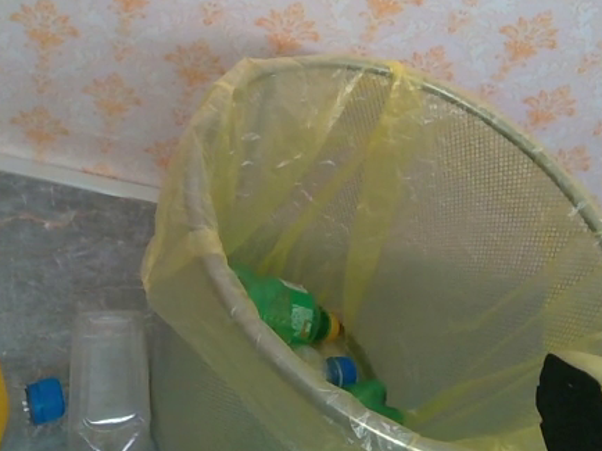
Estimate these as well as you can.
<question>how far r the fingers from the loose blue cap at <42, 397>
In cm, please. Reply in plain English.</question>
<answer>The distance from the fingertips to the loose blue cap at <42, 397> is 36.8 centimeters.</answer>
